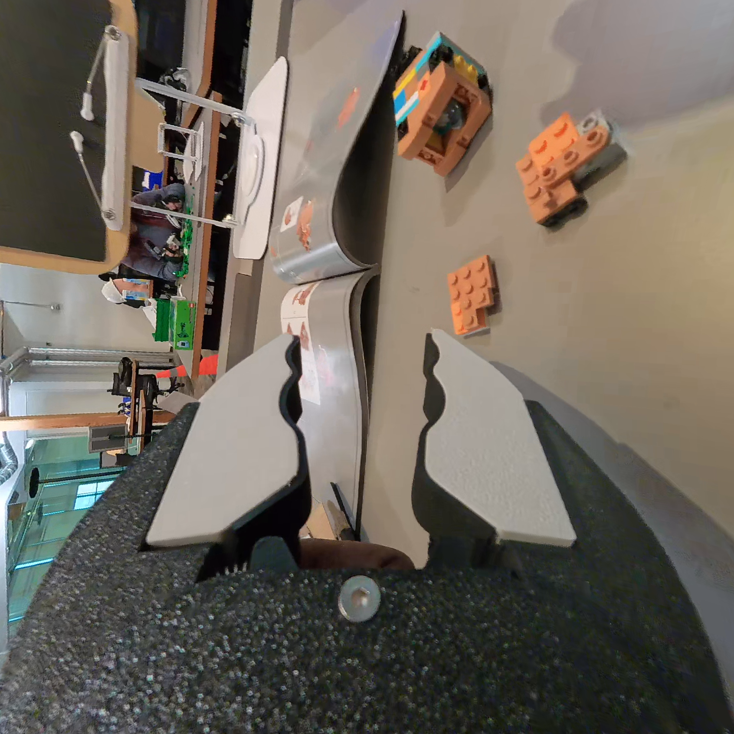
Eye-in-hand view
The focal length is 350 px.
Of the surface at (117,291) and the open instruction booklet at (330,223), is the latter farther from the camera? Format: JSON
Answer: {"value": false}
